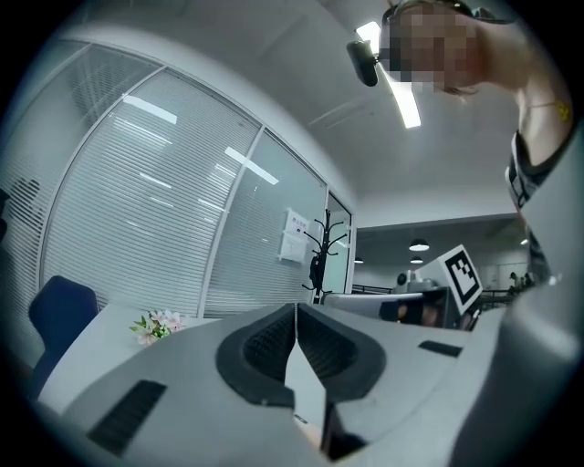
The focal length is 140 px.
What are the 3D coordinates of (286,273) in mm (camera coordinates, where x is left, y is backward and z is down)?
(42, -1172, 352)

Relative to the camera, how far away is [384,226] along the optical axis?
193.4 centimetres

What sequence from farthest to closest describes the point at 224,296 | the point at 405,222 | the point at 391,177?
the point at 391,177 > the point at 405,222 > the point at 224,296

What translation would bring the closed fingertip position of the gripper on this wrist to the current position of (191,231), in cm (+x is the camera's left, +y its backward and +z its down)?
(59.6, -58.5, -6.5)

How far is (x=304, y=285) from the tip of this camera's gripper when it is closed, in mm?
999

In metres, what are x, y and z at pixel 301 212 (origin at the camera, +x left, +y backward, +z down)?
(-0.098, -1.354, -0.212)

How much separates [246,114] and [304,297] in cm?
181.1

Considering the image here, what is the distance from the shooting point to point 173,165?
0.616 meters

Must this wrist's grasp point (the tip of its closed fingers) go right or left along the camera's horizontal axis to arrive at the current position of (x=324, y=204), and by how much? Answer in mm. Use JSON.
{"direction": "right", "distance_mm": 397}

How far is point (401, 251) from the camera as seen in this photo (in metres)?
3.794

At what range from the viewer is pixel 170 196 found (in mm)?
613

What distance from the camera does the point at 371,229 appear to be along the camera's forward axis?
6.991 ft

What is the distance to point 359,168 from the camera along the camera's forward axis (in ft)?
8.439

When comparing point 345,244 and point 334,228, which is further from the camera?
point 345,244

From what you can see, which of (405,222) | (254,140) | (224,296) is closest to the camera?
(224,296)

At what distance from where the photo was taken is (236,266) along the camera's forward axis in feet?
2.880

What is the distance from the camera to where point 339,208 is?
80.55 inches

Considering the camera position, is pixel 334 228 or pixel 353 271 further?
pixel 353 271

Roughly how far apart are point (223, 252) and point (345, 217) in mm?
1928

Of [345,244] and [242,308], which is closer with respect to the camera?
[242,308]

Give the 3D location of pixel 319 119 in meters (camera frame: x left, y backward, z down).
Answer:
(-0.357, -1.430, -1.460)

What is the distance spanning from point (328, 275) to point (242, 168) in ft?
5.082

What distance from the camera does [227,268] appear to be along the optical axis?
83.2 centimetres

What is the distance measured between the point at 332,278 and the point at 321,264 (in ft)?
2.734

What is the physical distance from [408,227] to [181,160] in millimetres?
2701

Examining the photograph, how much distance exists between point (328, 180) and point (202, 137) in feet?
4.961

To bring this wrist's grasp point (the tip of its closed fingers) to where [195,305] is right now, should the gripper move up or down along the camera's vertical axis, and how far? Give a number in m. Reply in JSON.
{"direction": "down", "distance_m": 0.375}
